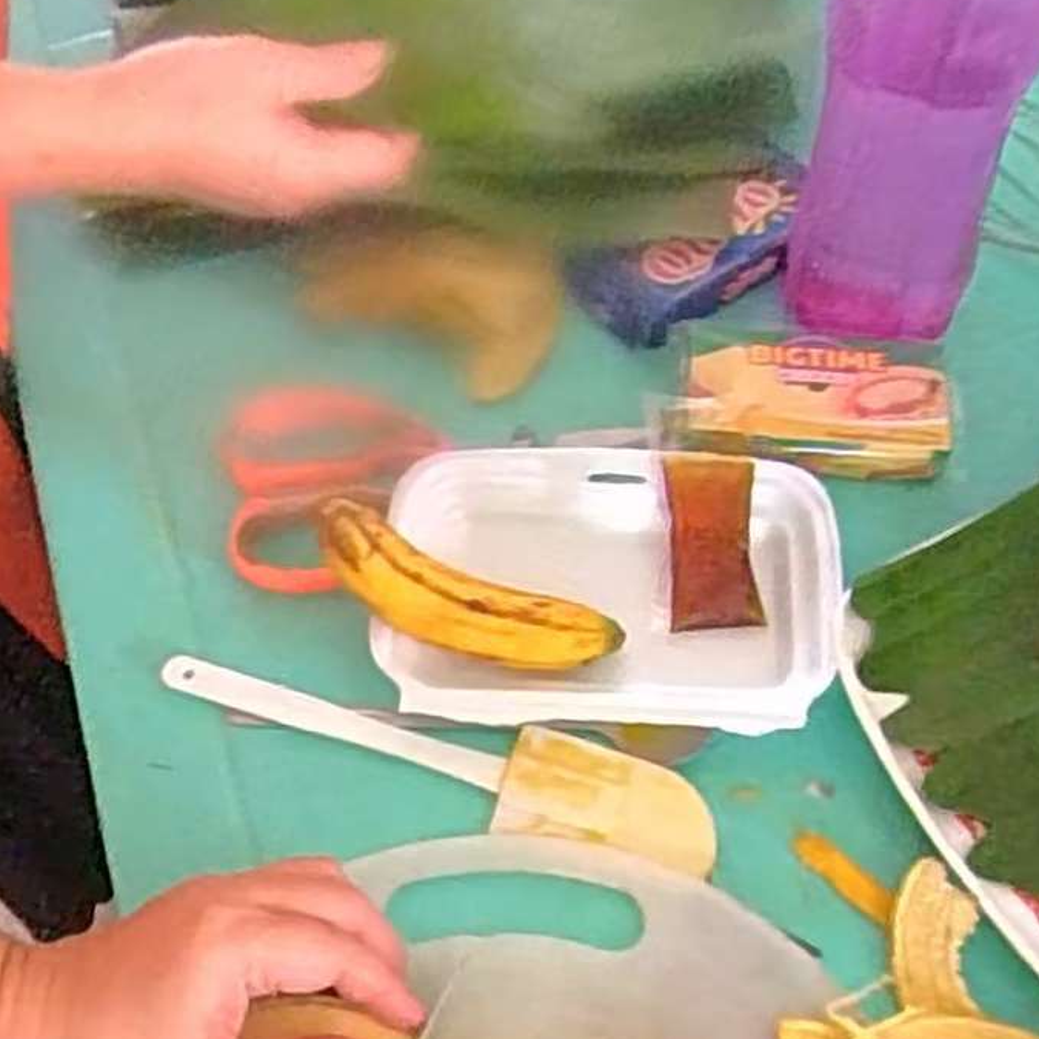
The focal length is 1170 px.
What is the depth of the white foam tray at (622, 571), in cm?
48.0
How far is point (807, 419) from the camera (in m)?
0.505
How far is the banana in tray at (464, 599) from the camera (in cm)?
45.9
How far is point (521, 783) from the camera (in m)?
0.454
